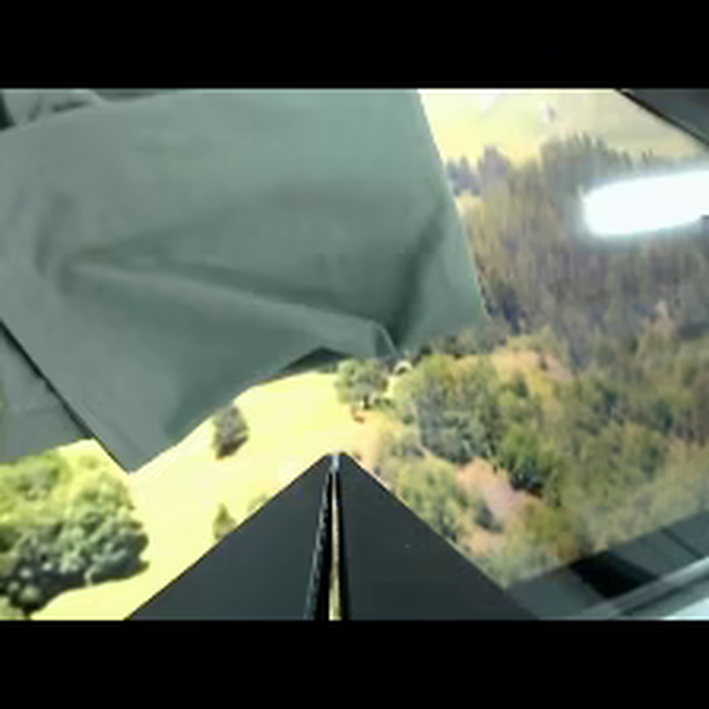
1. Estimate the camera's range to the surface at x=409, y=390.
Approximately 0.586 meters.
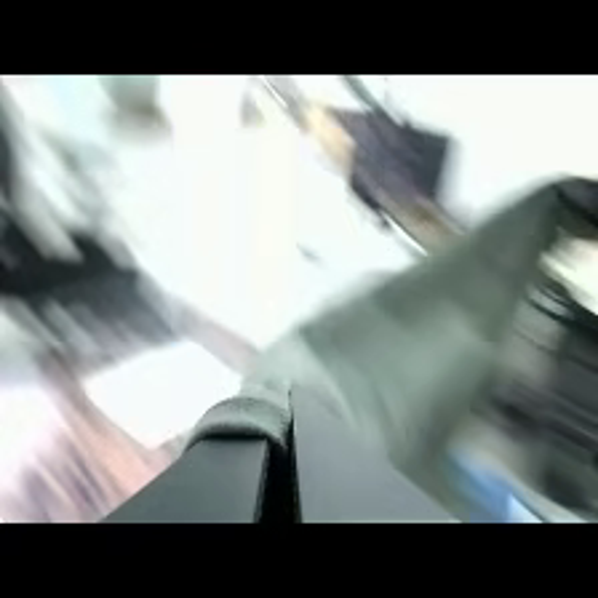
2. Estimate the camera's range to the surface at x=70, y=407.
Approximately 1.075 meters.
